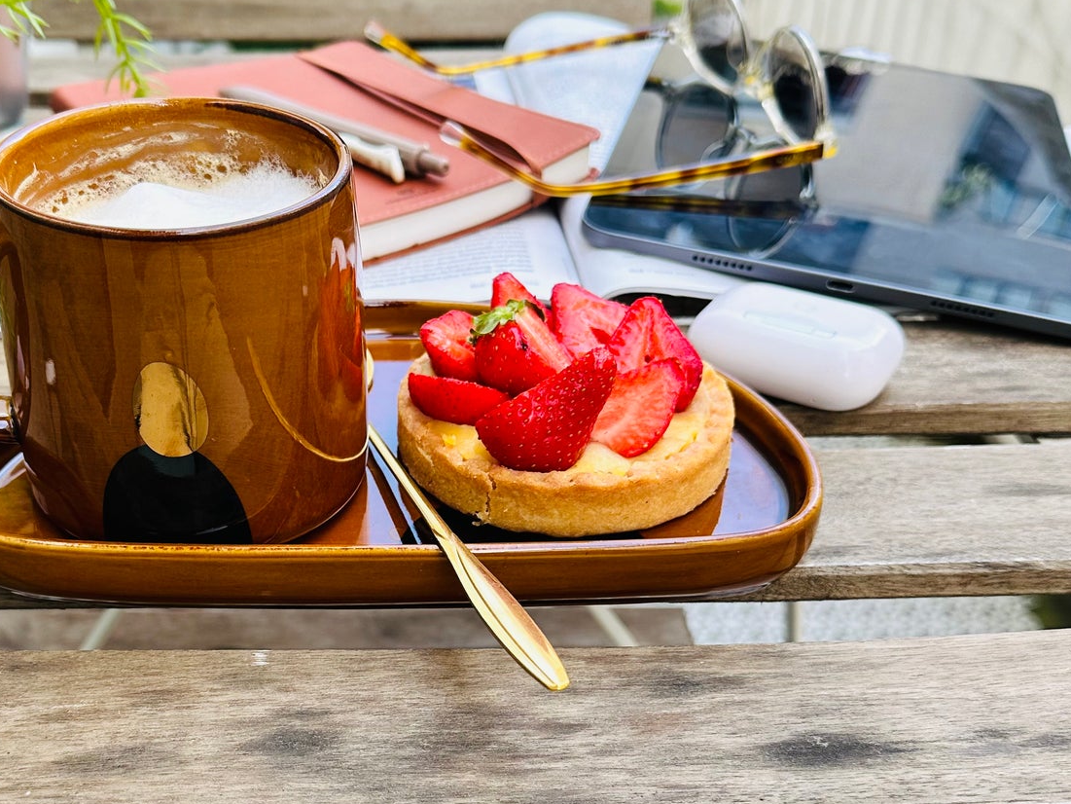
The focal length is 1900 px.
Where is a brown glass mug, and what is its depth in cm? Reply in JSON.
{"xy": [157, 331], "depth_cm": 40.2}
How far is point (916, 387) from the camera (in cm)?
52.9
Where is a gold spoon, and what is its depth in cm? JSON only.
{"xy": [475, 575], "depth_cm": 41.8}
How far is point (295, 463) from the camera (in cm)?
43.1
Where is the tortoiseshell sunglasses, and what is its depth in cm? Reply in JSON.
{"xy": [715, 66], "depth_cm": 71.0}
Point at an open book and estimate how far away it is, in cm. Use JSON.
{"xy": [549, 226], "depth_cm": 62.4}
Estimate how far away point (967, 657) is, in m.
0.43
